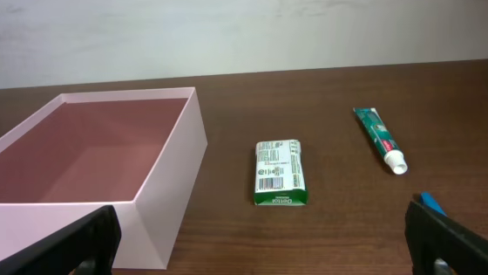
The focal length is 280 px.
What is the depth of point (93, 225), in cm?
8.3
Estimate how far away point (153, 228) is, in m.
0.24
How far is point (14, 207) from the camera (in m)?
0.21
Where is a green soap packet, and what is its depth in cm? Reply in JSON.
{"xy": [281, 190], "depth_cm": 29.0}
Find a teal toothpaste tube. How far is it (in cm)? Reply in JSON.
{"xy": [368, 116], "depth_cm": 41.2}
